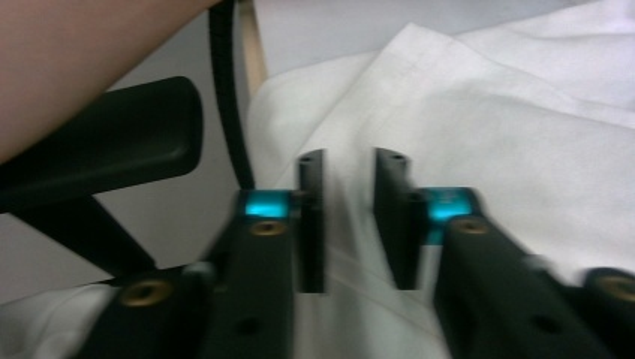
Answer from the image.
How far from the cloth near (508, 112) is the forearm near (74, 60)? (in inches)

Around 8.6 in.

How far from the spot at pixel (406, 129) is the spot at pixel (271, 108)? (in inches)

Around 2.3 in.

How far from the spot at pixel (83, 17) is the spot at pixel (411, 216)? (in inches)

Around 7.6 in.

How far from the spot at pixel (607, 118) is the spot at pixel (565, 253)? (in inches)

Around 2.4 in.

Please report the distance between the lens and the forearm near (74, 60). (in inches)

Around 6.9 in.

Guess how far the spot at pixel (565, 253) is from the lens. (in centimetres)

Around 9.9 cm.

